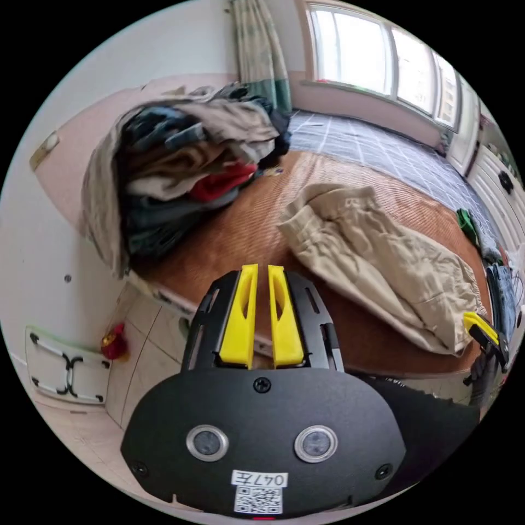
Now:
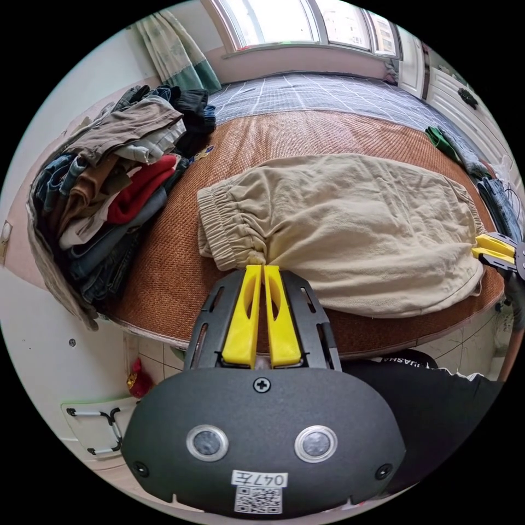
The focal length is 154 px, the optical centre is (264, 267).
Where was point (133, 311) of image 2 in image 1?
[173, 277]
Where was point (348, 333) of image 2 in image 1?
[355, 350]
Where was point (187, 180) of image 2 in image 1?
[256, 190]
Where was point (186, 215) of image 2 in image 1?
[254, 219]
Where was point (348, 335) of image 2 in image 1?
[355, 351]
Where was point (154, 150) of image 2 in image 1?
[253, 157]
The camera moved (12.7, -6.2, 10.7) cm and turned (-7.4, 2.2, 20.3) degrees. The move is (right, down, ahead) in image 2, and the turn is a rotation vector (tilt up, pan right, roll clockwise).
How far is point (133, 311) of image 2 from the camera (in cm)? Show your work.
Same point in image 1: (173, 277)
Lens distortion: too large to triangulate
Depth ≈ 41.7 cm
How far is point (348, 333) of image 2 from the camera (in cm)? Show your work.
Same point in image 1: (355, 350)
Lens distortion: too large to triangulate
Depth ≈ 30.6 cm
